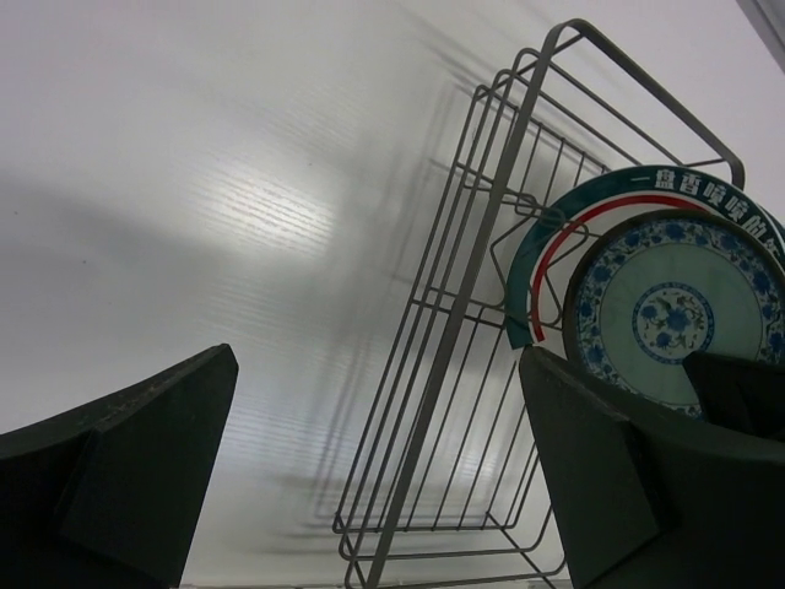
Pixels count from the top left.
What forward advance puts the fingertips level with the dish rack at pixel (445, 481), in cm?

7.1

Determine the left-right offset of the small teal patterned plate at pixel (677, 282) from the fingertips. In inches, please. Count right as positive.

+8.0

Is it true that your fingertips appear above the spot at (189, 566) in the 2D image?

yes

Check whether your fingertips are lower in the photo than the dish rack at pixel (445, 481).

no

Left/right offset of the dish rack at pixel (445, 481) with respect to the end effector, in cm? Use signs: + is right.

+5.2

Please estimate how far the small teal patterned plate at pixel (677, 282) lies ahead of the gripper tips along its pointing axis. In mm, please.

137

